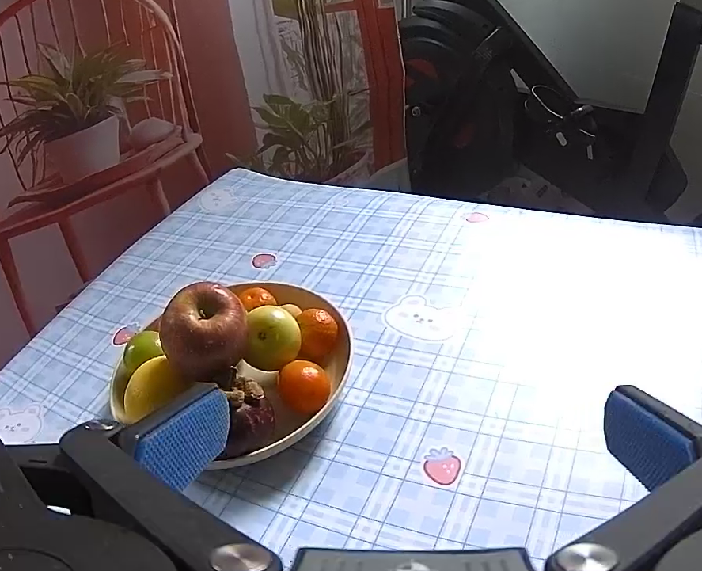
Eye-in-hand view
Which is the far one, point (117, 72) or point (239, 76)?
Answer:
point (239, 76)
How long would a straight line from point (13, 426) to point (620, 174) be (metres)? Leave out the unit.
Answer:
1.079
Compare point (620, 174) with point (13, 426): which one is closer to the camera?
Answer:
point (13, 426)
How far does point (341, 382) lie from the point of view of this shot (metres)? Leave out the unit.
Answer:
0.406
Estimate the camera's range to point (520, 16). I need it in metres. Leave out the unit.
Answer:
1.351
